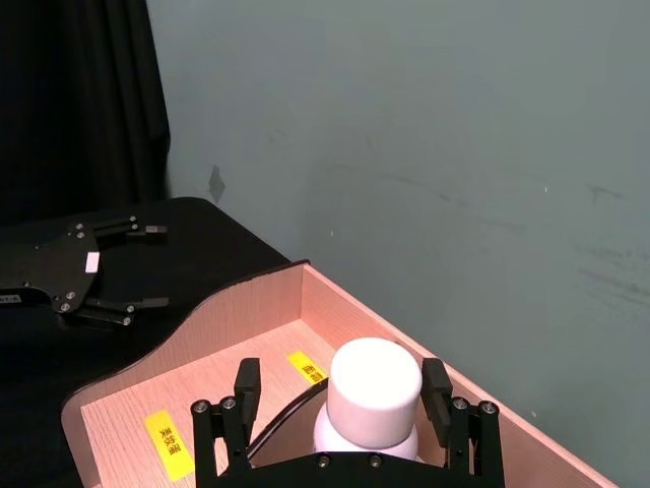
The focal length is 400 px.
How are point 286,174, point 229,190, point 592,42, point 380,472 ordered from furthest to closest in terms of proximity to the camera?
point 229,190 → point 286,174 → point 592,42 → point 380,472

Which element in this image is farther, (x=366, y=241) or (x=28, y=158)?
(x=28, y=158)

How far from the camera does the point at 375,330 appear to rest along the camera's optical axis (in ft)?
0.886

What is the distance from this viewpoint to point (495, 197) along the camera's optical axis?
1.108 feet

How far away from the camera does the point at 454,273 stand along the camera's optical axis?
1.279ft

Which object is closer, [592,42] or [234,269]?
[592,42]

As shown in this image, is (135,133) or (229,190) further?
(135,133)

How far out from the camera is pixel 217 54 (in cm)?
63.9

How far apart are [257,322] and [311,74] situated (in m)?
0.313

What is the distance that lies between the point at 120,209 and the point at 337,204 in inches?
18.47

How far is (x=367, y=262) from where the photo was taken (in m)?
0.487

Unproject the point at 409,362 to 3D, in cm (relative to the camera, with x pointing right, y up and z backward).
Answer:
(3.5, -4.7, -15.8)

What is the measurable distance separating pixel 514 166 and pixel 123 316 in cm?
32.2

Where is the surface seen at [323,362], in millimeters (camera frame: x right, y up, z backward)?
(1, -89, -302)

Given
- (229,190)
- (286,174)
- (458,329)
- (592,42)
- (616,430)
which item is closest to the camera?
(592,42)

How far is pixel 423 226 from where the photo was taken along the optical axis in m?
0.405

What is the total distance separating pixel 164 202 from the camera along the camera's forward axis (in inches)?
31.08

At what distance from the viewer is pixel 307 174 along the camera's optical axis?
53.5cm

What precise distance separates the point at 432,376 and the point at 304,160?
41.9 cm

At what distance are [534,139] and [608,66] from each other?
2.46 inches

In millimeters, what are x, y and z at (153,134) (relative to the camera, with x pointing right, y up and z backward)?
(-371, 241, -876)

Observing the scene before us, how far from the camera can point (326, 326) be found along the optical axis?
1.040 ft

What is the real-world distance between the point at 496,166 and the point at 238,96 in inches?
17.11
